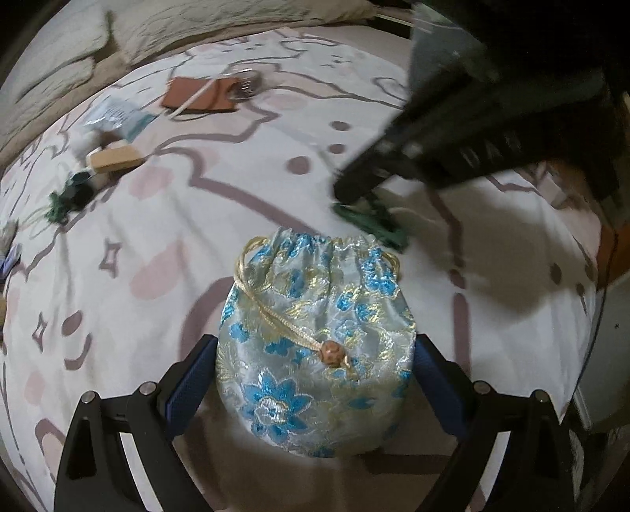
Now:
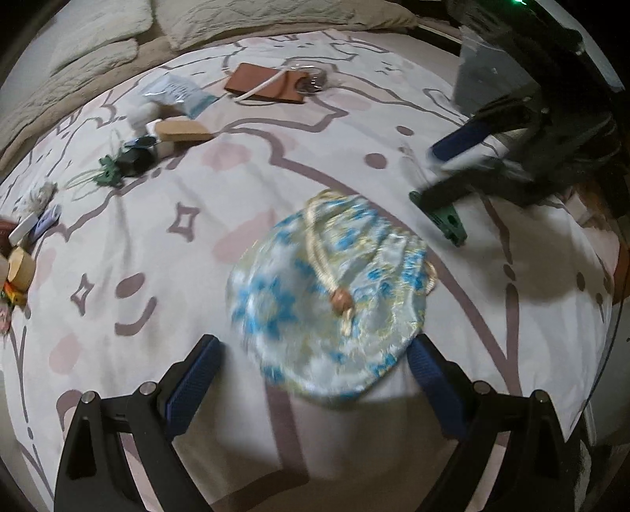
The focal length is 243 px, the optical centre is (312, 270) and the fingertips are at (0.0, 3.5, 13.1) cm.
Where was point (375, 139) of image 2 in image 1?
[301, 140]
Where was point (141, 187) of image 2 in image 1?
[81, 222]
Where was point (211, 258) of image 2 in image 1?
[130, 293]
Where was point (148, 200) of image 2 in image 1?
[85, 236]
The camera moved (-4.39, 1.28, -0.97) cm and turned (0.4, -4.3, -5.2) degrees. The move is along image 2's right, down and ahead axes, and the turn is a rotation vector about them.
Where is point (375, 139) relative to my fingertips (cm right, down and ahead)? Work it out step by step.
In image 1: (301, 140)
Lens distortion: too large to triangulate
Depth by eye ≈ 20.4 cm
Right of the camera ≈ 6.0 cm
Down from the camera ≈ -12.7 cm
Offset = (right, down, depth) - fingertips = (6.0, -12.7, 20.4) - (0.0, 3.5, 13.1) = (6.0, -16.2, 7.3) cm
Is that point where the fingertips would close? no
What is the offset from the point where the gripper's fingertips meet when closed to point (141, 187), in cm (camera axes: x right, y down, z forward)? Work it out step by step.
In image 1: (81, 222)
Lens distortion: too large to triangulate
Depth by eye ≈ 16.5 cm
Right of the camera ≈ -15.1 cm
Down from the camera ≈ -7.3 cm
Offset = (right, down, depth) - fingertips = (-15.1, -7.3, 16.5) - (0.0, 3.5, 13.1) = (-15.1, -10.8, 3.4) cm
Is that point where the fingertips would close? no
